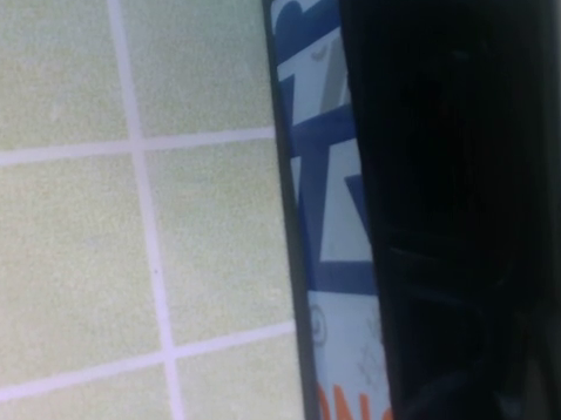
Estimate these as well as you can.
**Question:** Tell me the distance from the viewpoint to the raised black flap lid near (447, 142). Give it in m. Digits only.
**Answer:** 0.155

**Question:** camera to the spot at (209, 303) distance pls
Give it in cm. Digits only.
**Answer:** 16.8

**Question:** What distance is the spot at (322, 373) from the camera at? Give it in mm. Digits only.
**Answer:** 171

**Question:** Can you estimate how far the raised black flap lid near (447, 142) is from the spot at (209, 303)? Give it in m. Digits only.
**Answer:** 0.066

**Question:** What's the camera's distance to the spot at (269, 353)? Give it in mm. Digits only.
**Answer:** 173

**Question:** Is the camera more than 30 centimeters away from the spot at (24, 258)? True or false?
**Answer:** False.

